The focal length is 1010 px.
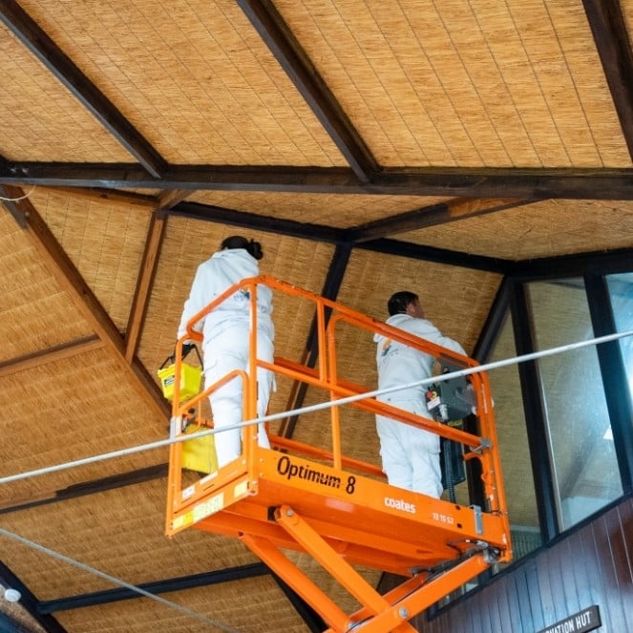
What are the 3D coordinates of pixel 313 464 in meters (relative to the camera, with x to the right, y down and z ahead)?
(-0.02, 0.81, 5.57)

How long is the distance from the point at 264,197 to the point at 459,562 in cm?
294

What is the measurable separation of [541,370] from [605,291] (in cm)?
80

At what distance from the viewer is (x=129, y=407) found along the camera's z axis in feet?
29.8

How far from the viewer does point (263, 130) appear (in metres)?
6.20

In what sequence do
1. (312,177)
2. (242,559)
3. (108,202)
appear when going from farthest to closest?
(242,559)
(108,202)
(312,177)

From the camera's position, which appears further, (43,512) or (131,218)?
(43,512)

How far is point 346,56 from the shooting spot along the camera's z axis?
5355 mm

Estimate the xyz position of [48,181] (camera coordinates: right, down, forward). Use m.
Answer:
(-1.93, -0.97, 7.27)

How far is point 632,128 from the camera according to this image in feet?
16.8

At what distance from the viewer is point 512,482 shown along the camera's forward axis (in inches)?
305

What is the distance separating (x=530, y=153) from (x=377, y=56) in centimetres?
105

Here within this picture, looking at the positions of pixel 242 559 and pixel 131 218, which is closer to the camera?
pixel 131 218

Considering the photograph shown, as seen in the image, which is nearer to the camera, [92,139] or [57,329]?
[92,139]

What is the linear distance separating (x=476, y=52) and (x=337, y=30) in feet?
2.38

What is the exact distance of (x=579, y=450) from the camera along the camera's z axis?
720 cm

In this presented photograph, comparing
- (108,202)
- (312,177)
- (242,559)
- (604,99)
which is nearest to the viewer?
(604,99)

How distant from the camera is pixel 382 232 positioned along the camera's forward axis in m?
7.69

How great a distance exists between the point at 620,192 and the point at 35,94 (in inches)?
143

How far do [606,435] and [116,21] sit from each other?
419 centimetres

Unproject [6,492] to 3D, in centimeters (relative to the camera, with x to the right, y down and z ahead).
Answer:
(-314, 178, 1024)

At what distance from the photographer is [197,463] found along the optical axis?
20.5 feet

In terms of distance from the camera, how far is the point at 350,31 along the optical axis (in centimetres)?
518
